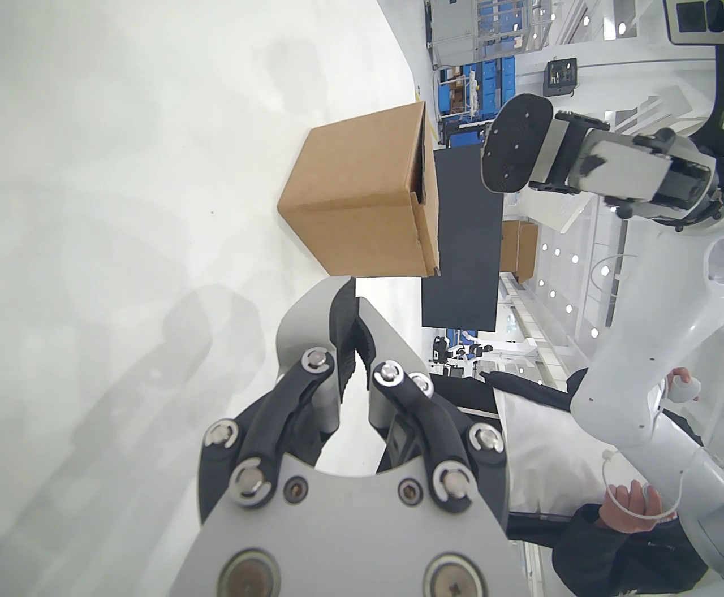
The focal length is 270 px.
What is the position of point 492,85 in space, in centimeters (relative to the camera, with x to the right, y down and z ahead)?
(300.8, -468.6, 553.2)

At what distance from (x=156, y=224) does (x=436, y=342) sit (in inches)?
277.83

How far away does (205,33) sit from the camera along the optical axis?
0.383ft

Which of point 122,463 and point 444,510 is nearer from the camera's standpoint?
point 444,510

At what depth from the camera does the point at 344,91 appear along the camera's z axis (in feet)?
0.815

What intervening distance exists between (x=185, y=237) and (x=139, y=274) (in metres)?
0.025

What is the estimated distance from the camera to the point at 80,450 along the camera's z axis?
3.20 inches

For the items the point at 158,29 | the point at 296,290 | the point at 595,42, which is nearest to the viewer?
the point at 158,29

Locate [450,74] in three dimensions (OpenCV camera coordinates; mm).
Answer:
(2108, -4939, 5606)

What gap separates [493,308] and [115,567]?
3.985 ft

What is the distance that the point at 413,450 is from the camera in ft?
0.240

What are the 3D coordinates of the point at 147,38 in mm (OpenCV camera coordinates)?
(-80, -103, 94)

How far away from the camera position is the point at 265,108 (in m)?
0.157

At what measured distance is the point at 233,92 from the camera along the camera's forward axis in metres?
0.135

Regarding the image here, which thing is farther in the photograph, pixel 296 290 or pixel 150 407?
pixel 296 290

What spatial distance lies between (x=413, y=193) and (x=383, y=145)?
4.2 cm

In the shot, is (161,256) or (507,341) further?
(507,341)

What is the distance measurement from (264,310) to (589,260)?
8076mm

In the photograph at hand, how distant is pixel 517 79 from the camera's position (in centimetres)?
551.7

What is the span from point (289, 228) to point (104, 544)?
0.571 feet

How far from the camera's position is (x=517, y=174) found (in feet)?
0.660

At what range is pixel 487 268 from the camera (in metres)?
1.068

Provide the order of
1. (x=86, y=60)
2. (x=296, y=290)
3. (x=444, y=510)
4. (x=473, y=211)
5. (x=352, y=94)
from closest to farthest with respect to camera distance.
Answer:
(x=444, y=510)
(x=86, y=60)
(x=296, y=290)
(x=352, y=94)
(x=473, y=211)
